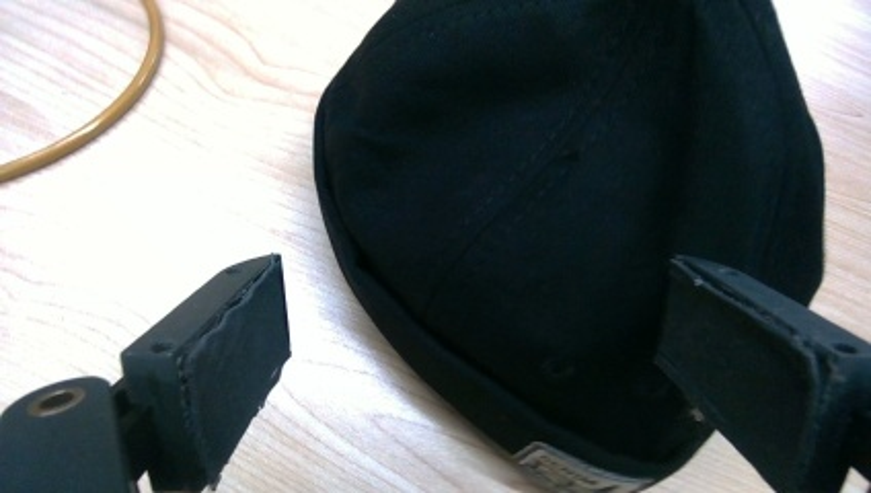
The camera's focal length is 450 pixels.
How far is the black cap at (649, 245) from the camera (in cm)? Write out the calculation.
Physical size ≈ 12.8 cm
Edges: (333, 245), (820, 245)
Size in the image = 820 - 333 = 487 px
Distance = focal length × physical size / size in the image = 450 × 12.8 / 487 = 11.8 cm
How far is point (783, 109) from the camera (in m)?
0.102
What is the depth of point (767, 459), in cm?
6.6
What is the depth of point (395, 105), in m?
0.128
